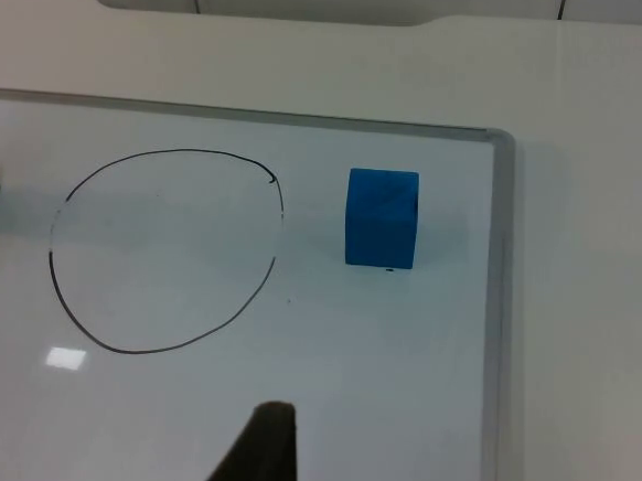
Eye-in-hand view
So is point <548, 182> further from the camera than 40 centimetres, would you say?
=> Yes
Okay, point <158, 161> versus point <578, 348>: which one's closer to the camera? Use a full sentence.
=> Checking point <158, 161> against point <578, 348>, the one with less depth is point <578, 348>.
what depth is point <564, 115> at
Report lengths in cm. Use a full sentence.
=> Along the camera's viewing axis, point <564, 115> is 59.6 centimetres out.
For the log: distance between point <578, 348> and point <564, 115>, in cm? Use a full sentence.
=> The actual distance between point <578, 348> and point <564, 115> is close to 24.7 centimetres.
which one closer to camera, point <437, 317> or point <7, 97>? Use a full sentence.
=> For point <437, 317> versus point <7, 97>, closer to the camera is point <437, 317>.
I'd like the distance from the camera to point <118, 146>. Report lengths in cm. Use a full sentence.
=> Point <118, 146> appears at a camera distance of 58.8 centimetres.
